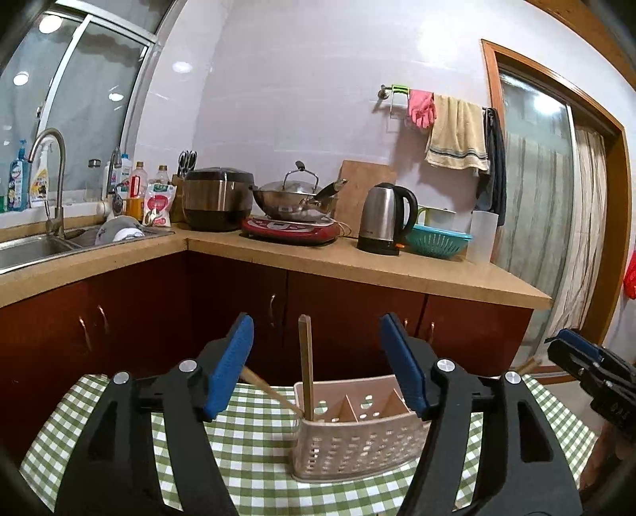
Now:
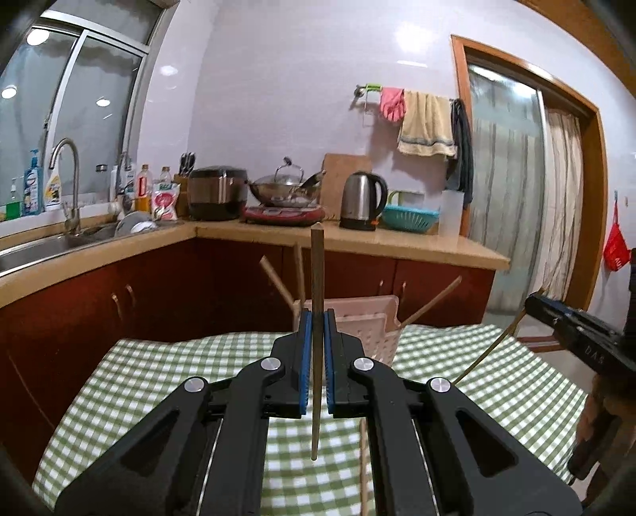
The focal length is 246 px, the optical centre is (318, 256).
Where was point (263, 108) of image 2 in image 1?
[276, 107]
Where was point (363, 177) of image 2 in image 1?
[388, 190]
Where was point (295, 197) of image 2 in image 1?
[306, 209]
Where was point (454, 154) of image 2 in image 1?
[487, 169]
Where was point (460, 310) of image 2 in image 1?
[490, 354]
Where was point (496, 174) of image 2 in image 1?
[524, 193]
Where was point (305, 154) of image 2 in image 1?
[320, 160]
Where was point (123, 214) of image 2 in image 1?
[112, 216]
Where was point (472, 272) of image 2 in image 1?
[508, 312]
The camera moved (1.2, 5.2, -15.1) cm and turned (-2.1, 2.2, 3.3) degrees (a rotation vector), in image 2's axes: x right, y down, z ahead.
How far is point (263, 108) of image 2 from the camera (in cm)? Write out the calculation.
Match in image 1: (276, 107)
Lens distortion: too large to triangulate
Estimated depth ≈ 122.2 cm
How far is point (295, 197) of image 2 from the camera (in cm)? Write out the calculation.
Match in image 1: (306, 209)
Lens distortion: small
With the camera's turn undone = (306, 209) rotated by (2.1, -2.2, -3.3) degrees = (293, 200)
Shift in y = 200 - 197 = 3 px, too small to triangulate
Estimated depth ≈ 95.2 cm
